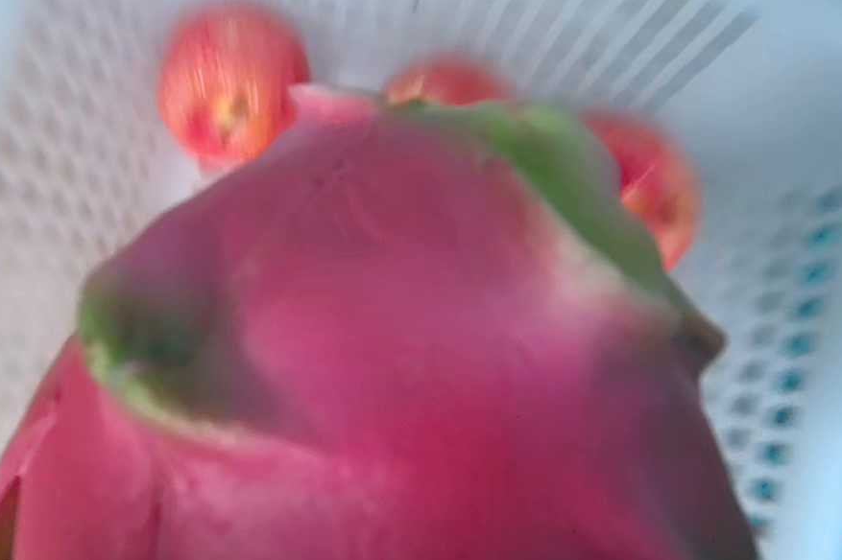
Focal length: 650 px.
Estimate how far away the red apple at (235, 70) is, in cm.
21.9
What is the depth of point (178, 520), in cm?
6.1
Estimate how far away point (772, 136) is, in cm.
21.6
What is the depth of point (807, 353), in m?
0.192
